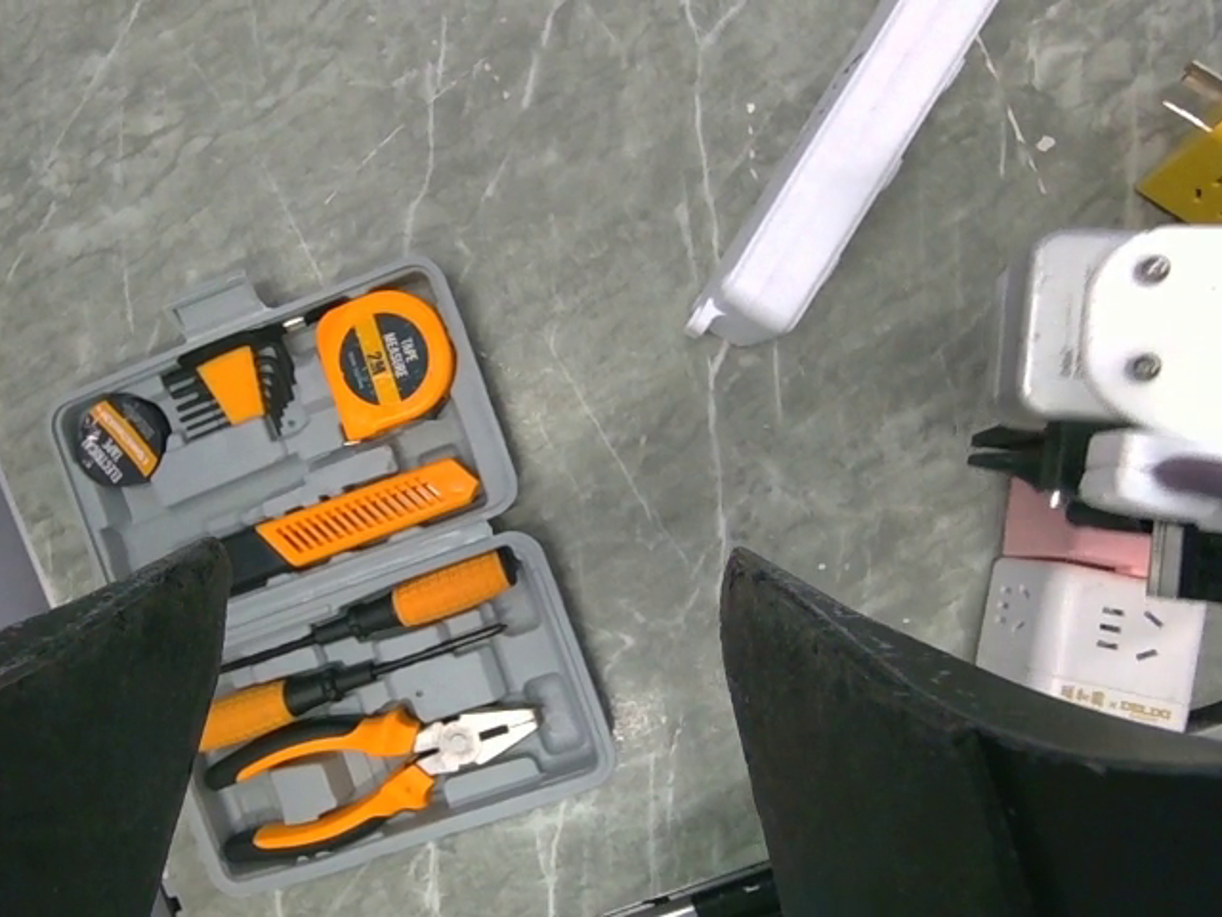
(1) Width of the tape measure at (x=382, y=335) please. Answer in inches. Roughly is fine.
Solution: Best guess: 2 in.
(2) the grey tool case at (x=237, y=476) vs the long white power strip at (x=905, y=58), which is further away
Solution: My answer is the grey tool case.
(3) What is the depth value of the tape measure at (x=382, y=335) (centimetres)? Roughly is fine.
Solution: It's about 36 cm away.
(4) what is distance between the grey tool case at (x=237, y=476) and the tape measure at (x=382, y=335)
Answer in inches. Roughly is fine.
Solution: Looks like 4 in.
